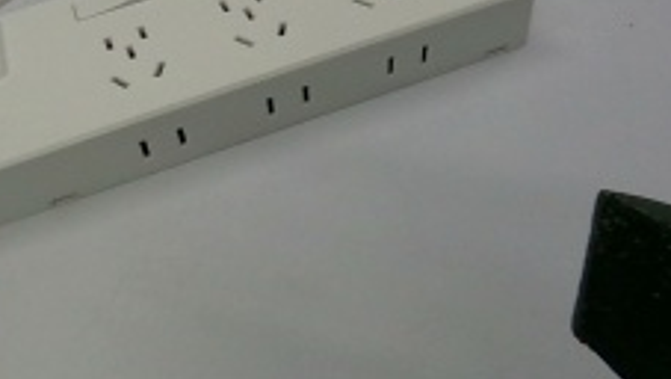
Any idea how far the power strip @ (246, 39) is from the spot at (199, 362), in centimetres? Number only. 10.8
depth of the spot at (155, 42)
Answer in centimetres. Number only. 21.5
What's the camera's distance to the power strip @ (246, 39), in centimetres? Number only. 21.5
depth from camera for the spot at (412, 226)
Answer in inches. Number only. 7.6
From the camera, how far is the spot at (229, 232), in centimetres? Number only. 19.3
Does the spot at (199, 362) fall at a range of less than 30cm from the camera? yep
